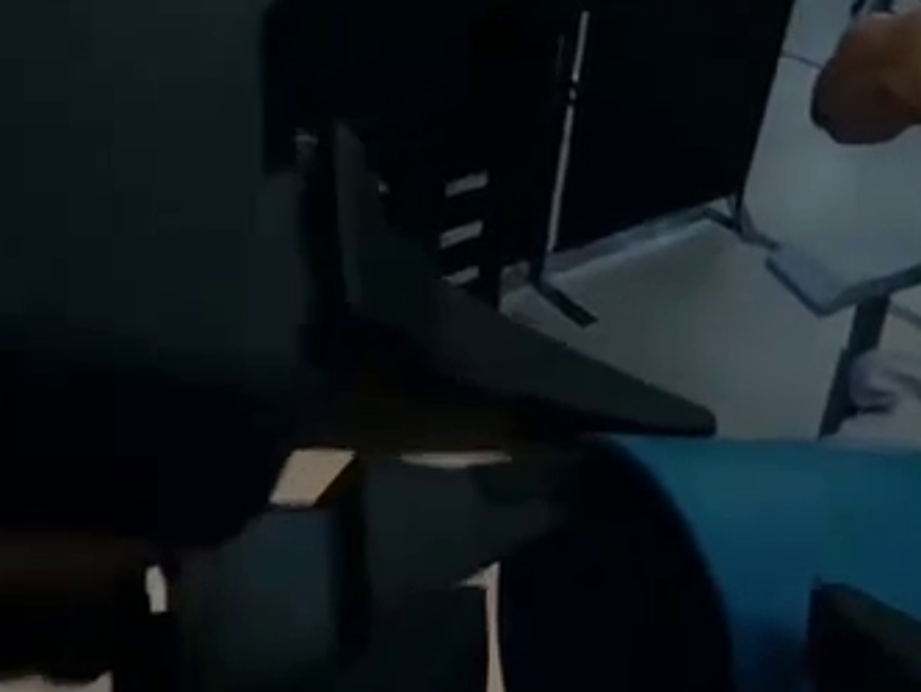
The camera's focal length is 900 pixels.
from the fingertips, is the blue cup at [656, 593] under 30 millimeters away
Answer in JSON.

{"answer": false}

